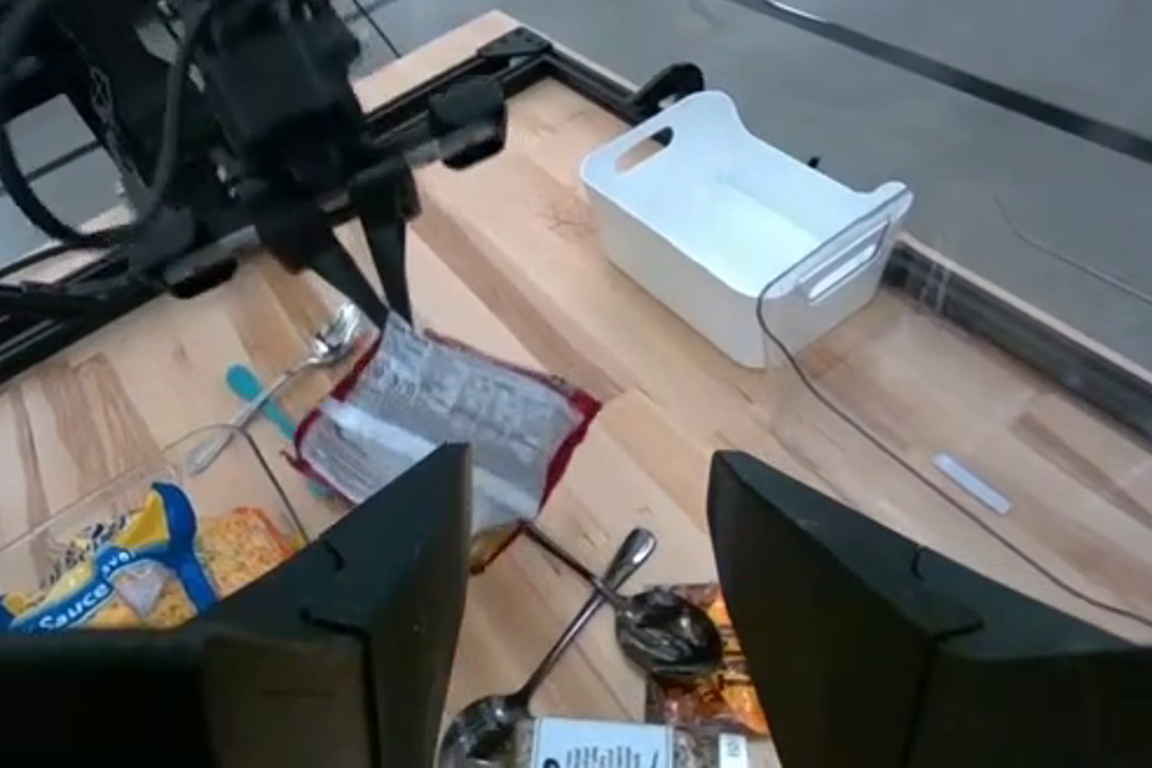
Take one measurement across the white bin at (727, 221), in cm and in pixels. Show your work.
Actual size: about 22.1 cm
Opposite edges: (589, 156), (869, 298)
Size in pixels = sqrt((869 - 589)^2 + (298 - 156)^2) = 314 px
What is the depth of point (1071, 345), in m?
0.460
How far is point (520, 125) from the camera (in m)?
0.758
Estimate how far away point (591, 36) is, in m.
2.606
